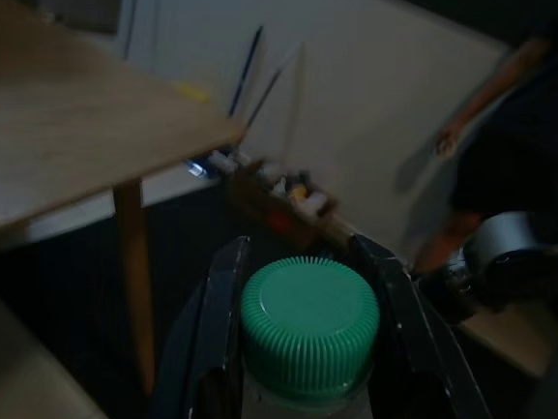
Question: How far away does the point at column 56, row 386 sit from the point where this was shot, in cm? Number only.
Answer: 90.0

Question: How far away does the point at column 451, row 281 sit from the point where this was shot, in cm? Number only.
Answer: 38.1

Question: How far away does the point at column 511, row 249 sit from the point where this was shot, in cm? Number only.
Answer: 33.8

